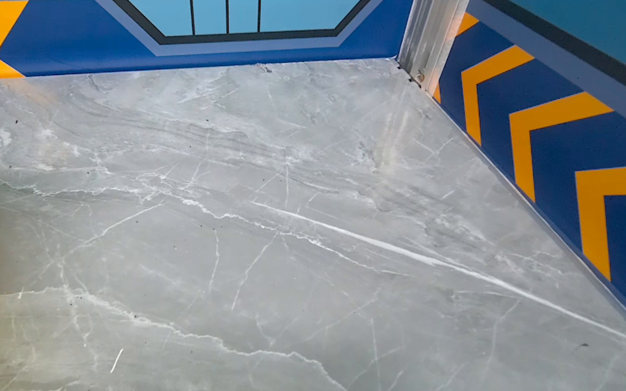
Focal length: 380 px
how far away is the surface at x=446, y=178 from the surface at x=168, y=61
Approx. 31.2 centimeters.
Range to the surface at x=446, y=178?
Approx. 30.9 centimeters.
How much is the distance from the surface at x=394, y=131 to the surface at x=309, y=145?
Approx. 8.0 centimeters.
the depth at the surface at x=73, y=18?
Approx. 36.1 centimeters.
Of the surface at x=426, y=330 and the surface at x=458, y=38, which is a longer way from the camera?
The surface at x=458, y=38.
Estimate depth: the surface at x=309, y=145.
Approx. 31.8 centimeters.
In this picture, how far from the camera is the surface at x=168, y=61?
Approx. 41.7 centimeters.
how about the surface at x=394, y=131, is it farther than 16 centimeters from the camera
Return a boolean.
True
